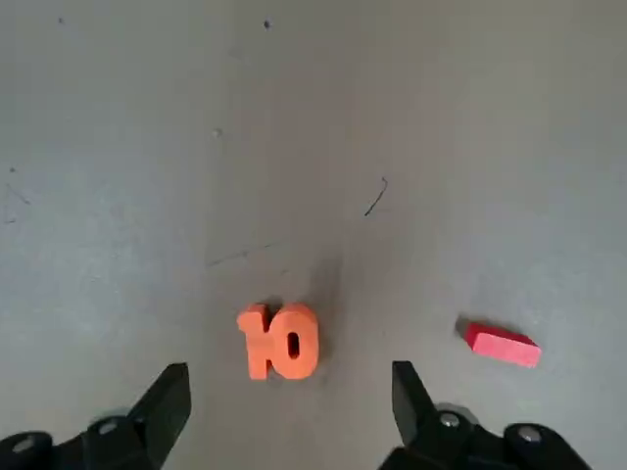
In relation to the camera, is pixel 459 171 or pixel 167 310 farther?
pixel 167 310

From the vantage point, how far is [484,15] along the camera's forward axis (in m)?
0.169

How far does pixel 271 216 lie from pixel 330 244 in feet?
0.108

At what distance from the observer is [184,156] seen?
192mm

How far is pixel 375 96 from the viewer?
179 mm

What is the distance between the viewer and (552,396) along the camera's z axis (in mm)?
195

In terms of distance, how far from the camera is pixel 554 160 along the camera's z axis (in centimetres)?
17.7

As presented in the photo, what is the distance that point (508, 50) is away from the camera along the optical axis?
171 mm

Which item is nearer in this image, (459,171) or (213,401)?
(459,171)

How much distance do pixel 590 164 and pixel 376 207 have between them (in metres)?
0.101

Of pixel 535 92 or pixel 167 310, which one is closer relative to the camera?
pixel 535 92

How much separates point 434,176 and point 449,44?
0.060 m

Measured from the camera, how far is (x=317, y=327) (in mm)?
195

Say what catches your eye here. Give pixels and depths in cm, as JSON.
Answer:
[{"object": "small red flat block", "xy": [503, 346], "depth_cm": 18.3}]

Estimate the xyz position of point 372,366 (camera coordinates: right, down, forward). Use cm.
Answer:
(3.1, 6.9, 20.1)

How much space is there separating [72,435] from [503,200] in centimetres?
27.4

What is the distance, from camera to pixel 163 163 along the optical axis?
193 millimetres

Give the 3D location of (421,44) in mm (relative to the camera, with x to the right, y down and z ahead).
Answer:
(49, -89, 174)
